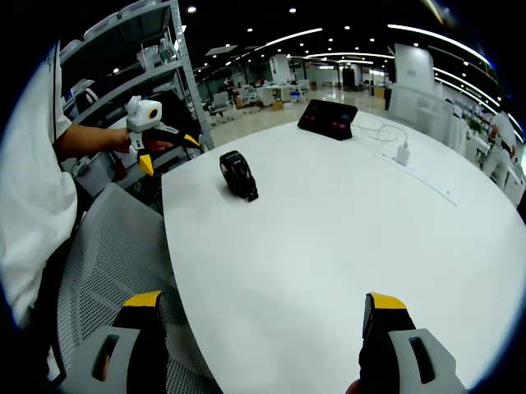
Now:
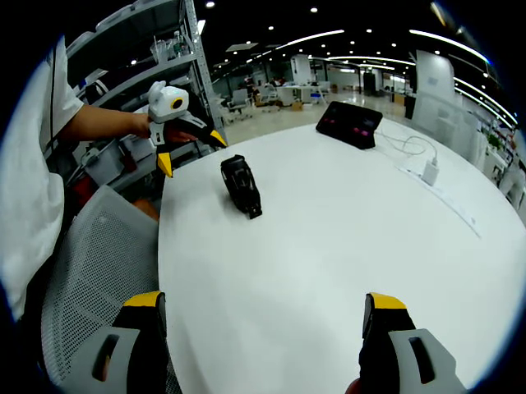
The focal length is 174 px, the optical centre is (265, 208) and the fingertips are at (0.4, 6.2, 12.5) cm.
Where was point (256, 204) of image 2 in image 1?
[253, 189]
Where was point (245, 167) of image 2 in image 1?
[242, 158]
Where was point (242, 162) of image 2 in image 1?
[239, 155]
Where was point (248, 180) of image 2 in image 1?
[245, 170]
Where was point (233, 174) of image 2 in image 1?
[233, 165]
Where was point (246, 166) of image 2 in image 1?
[243, 158]
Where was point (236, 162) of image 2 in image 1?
[233, 155]
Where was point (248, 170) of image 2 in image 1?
[244, 161]
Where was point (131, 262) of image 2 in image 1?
[142, 252]
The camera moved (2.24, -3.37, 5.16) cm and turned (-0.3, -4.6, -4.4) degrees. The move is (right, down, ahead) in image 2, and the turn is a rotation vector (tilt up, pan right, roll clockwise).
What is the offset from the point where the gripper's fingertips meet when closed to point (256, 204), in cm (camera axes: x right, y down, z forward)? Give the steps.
In image 1: (253, 189)
Lens distortion: small
Corrected for the turn = (253, 189) rotated by (0.3, 4.6, 4.4) degrees = (268, 188)
Shift in y = 188 - 204 = -16 px
Pixels from centre = 188 - 208 = -20 px
Depth = (focal length * move down - pixels from centre * move ahead) / shift = (174 * (-3.37) - (-20) * 5.16) / (-16) = (-586.38 - (-103.2)) / (-16) = -483.18 / (-16) = 30.2 cm
Right of the camera = (x - centre x) * depth / focal length = (256 - 265) * 30.2 / 174 = -1.6 cm
Down from the camera = (y - centre y) * depth / focal length = (204 - 208) * 30.2 / 174 = -0.7 cm
Offset = (right, down, depth) - fingertips = (-1.6, -0.7, 30.2) - (0.4, 6.2, 12.5) = (-2.0, -6.9, 17.7) cm
Would the fingertips close on that exact spot? no
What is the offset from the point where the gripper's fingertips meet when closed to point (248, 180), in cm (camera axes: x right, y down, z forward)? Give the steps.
In image 1: (245, 170)
Lens distortion: small
Corrected for the turn = (245, 170) rotated by (0.3, 4.6, 4.4) degrees = (262, 168)
Shift in x = 262 - 248 = 14 px
Pixels from centre = 262 - 265 = -3 px
Depth = (focal length * move right - pixels from centre * move ahead) / shift = (174 * 2.24 - (-3) * 5.16) / 14 = (389.76 - (-15.48)) / 14 = 405.24 / 14 = 28.9 cm
Right of the camera = (x - centre x) * depth / focal length = (248 - 265) * 28.9 / 174 = -2.8 cm
Down from the camera = (y - centre y) * depth / focal length = (180 - 208) * 28.9 / 174 = -4.7 cm
Offset = (right, down, depth) - fingertips = (-2.8, -4.7, 28.9) - (0.4, 6.2, 12.5) = (-3.2, -10.9, 16.4) cm
Would the fingertips close on that exact spot? no
